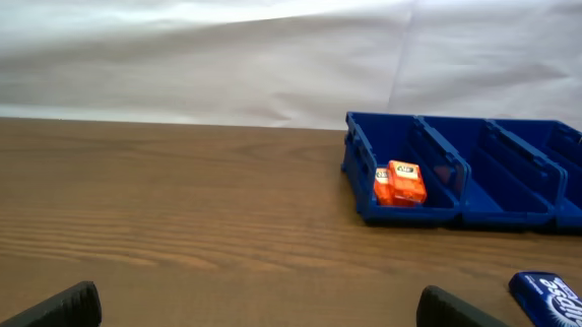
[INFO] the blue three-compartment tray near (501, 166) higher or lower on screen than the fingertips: higher
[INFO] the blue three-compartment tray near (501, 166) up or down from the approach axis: down
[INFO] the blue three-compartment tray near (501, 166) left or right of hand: right
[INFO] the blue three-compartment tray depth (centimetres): 40.6
